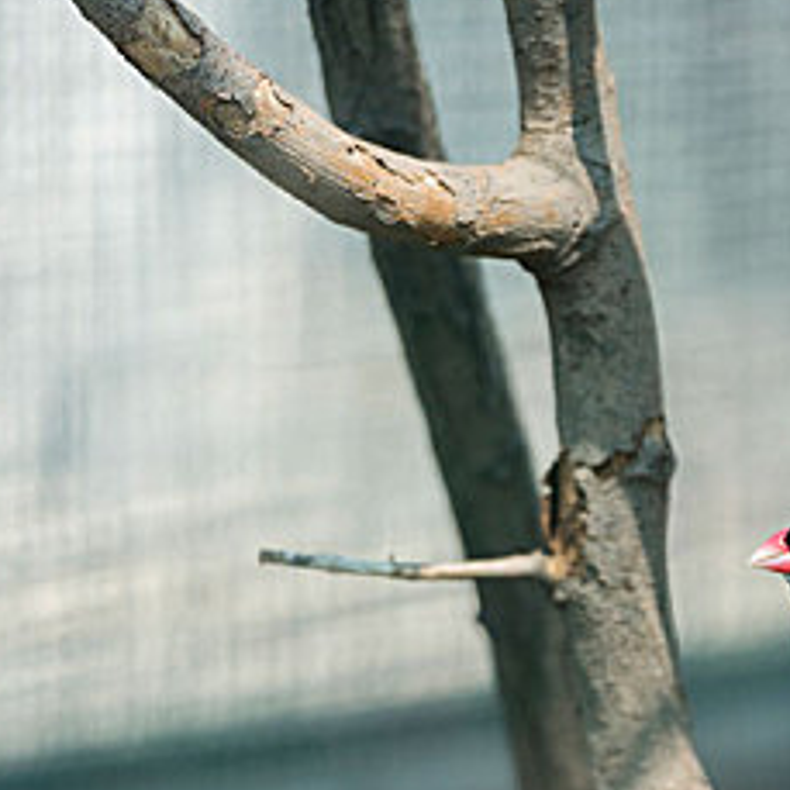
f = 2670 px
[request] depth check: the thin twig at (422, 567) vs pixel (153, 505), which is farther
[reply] pixel (153, 505)
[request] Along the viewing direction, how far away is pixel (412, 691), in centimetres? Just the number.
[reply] 97.4
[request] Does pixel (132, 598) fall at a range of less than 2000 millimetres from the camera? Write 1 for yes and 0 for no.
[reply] 1
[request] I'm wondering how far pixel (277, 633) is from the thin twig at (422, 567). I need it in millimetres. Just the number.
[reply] 212
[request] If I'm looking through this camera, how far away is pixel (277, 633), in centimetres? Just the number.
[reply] 94.5
